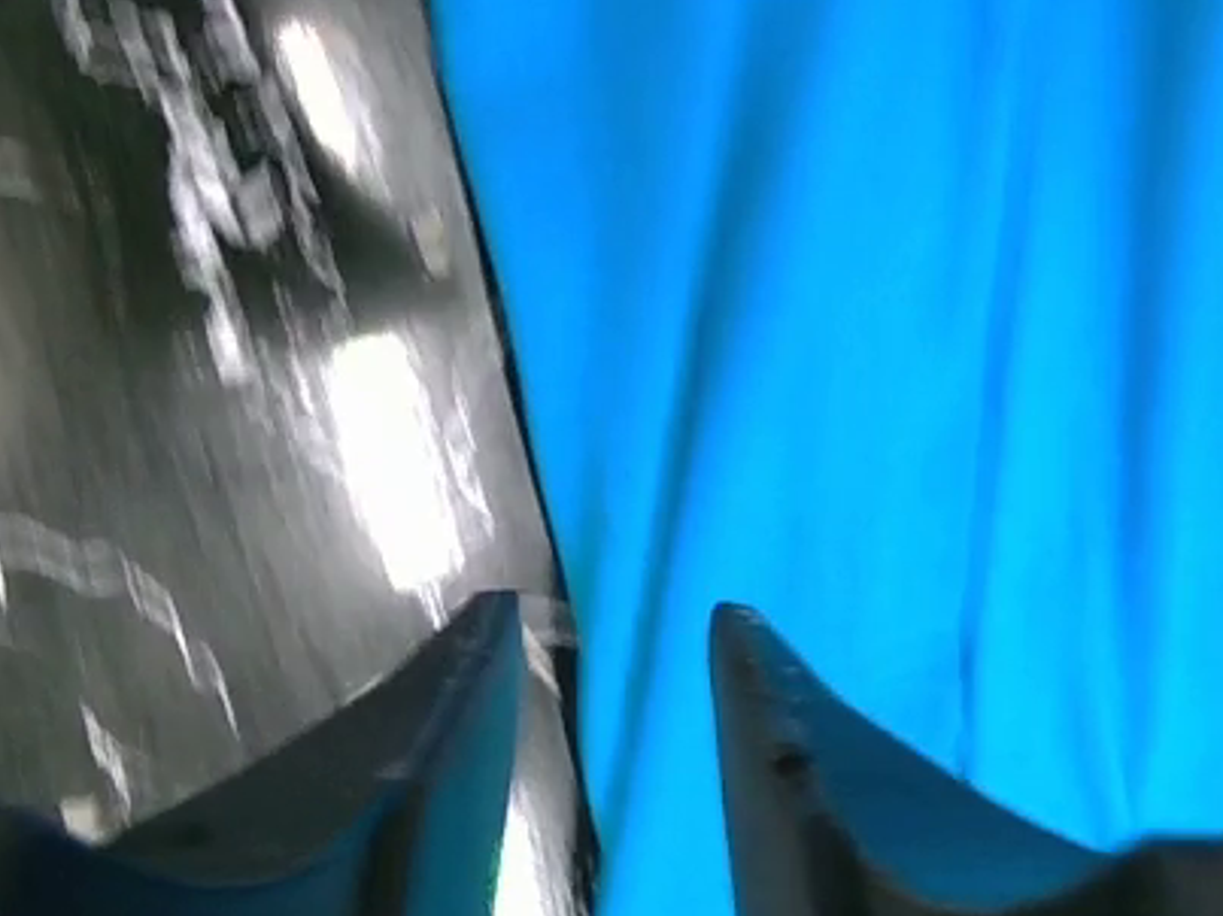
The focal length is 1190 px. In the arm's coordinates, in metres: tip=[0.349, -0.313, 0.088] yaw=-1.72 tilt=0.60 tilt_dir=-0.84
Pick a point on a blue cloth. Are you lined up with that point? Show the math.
Blue cloth: pixel (911, 86)
Where the gripper would land if lowered straight down: (448, 424)
Gap right in the picture ≈ 0.084 m
Gap up in the picture ≈ 0.058 m
Picture right, in the arm's axes = (cos(yaw), sin(yaw)) = (cos(-1.72), sin(-1.72)) = (-0.149, -0.989)
Picture up, in the arm's axes = (-sin(yaw), cos(yaw)) = (0.989, -0.149)
Move = gap right * picture right + gap up * picture up = 0.084 * (-0.149, -0.989) + 0.058 * (0.989, -0.149) = (0.045, -0.092) m
New position = tip + move = (0.349, -0.313) + (0.045, -0.092) = (0.394, -0.405) m
Length of the move = sqrt(0.045^2 + (-0.092)^2) = 0.102 m
Lined up (within 0.02 m)? 0.102 >= 0.02, so no
